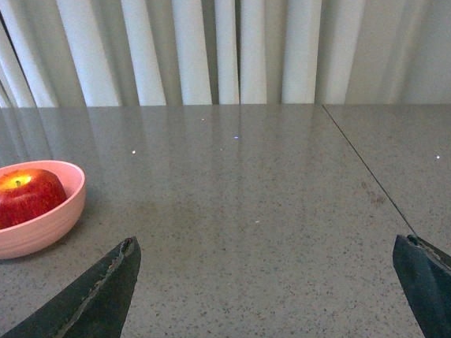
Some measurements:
Please report the distance between the fingertips and the bowl at pixel x=22, y=239. Answer: around 27.1 centimeters
Give me the side offset to the apple, measured from the fingertips. Answer: left by 21.7 centimeters
